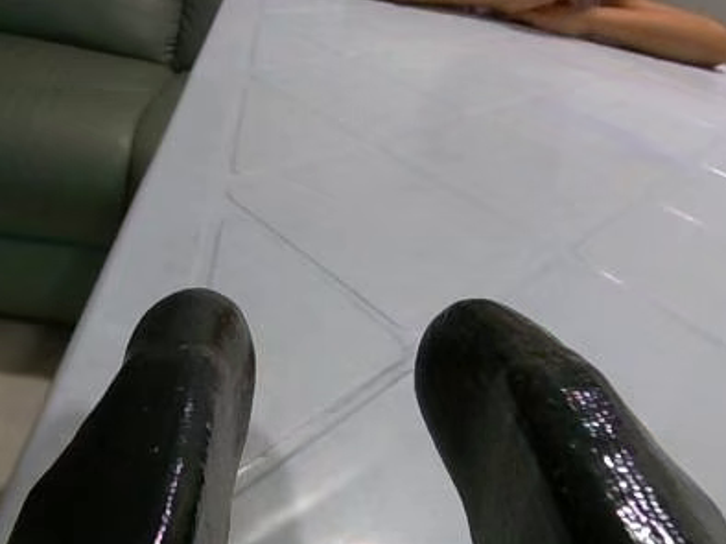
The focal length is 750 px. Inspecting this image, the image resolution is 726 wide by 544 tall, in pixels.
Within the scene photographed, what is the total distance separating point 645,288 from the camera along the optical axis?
308 mm

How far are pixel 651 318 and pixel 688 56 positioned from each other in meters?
0.693

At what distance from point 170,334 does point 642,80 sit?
776 mm

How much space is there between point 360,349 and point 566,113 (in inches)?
14.45

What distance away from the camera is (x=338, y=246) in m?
0.274

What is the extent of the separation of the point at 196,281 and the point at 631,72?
67.7 cm

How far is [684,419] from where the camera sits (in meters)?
0.232

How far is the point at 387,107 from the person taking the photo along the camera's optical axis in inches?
17.43

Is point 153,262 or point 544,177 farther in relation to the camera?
point 544,177

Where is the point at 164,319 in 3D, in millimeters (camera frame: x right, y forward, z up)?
(-25, 92, -6)

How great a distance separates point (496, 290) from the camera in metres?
0.274

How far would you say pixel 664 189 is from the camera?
1.408 feet

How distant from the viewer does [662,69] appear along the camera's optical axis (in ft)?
2.741

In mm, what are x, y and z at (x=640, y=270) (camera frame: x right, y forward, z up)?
(114, 322, 1)

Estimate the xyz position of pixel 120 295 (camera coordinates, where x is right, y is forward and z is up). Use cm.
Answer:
(-6.9, 20.9, -0.7)

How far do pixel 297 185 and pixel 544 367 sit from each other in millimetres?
241

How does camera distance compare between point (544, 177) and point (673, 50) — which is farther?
point (673, 50)

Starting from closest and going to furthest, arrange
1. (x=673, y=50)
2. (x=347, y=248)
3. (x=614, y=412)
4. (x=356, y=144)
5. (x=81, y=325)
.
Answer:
(x=614, y=412) → (x=81, y=325) → (x=347, y=248) → (x=356, y=144) → (x=673, y=50)

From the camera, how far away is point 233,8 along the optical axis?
23.64 inches

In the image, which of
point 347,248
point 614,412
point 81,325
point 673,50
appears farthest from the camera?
point 673,50

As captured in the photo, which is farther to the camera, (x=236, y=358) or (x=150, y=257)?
(x=150, y=257)

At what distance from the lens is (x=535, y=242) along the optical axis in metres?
0.320

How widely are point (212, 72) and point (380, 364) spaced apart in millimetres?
268
